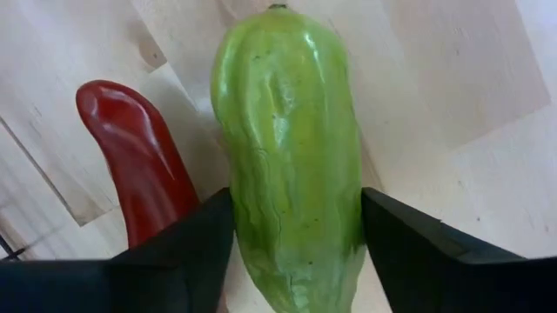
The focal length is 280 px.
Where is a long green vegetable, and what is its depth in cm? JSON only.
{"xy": [287, 130], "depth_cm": 8.2}
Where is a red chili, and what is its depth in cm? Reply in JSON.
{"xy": [130, 165], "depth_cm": 9.9}
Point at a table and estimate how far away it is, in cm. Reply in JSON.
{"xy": [487, 103], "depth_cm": 11.8}
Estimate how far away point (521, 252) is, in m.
0.131
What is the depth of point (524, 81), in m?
0.115
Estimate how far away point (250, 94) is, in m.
0.080
